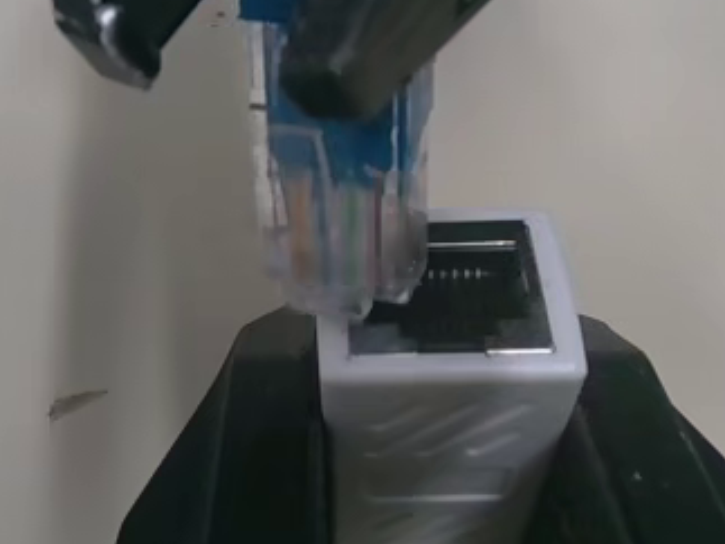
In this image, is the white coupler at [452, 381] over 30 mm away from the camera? Yep.
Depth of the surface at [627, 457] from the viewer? The camera is 67 mm from the surface at [627, 457].
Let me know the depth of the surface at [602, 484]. 66 mm.
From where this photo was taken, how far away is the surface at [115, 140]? It's roughly 139 mm from the lens.
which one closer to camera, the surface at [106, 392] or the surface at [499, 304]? It looks like the surface at [499, 304] is nearer.
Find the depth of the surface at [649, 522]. Approximately 62 mm.
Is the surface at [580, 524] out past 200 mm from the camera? Nope.
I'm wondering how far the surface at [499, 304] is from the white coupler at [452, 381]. Estimated: 8 mm.
